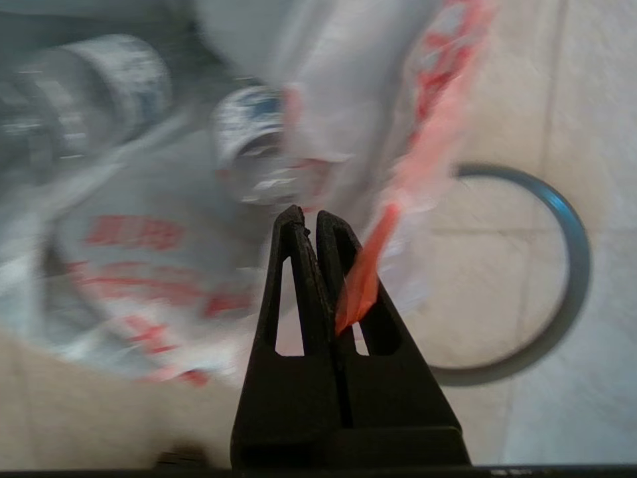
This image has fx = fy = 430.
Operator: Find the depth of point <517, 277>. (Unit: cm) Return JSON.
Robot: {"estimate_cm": 49.7}
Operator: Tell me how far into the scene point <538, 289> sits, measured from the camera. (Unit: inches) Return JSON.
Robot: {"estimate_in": 19.8}
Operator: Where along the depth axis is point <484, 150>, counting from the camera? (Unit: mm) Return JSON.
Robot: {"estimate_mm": 460}
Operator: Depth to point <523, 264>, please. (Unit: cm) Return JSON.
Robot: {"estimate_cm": 49.3}
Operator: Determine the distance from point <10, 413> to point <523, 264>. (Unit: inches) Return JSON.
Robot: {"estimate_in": 26.2}
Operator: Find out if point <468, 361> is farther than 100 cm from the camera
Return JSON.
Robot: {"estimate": false}
